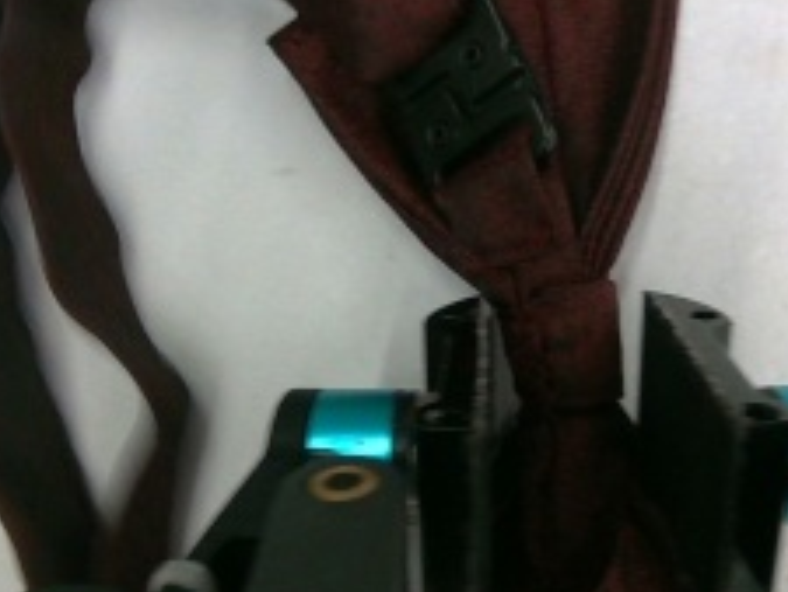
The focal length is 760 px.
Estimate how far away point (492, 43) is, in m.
0.093
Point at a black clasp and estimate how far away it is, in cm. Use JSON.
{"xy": [464, 92], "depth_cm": 9.4}
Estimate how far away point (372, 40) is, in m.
0.093
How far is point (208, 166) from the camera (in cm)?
11.1
